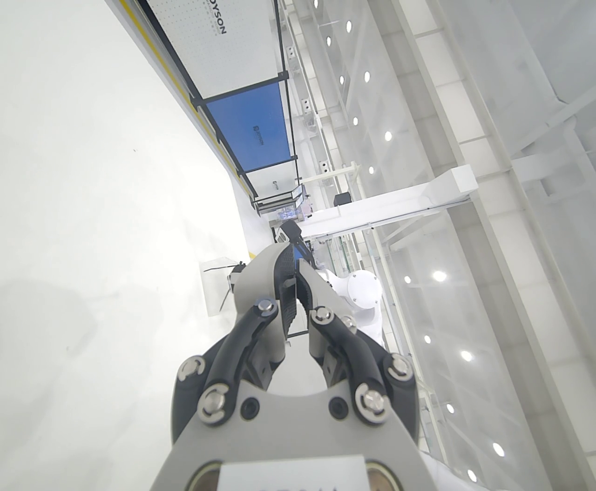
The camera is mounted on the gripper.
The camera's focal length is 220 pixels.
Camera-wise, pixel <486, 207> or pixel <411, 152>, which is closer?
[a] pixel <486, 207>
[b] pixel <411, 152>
a
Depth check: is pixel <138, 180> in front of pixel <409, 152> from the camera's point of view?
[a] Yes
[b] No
a
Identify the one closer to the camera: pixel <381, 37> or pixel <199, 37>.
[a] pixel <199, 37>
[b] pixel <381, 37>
a
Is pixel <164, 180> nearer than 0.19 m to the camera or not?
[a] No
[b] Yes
a
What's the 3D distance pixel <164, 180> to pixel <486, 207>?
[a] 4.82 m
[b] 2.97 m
b
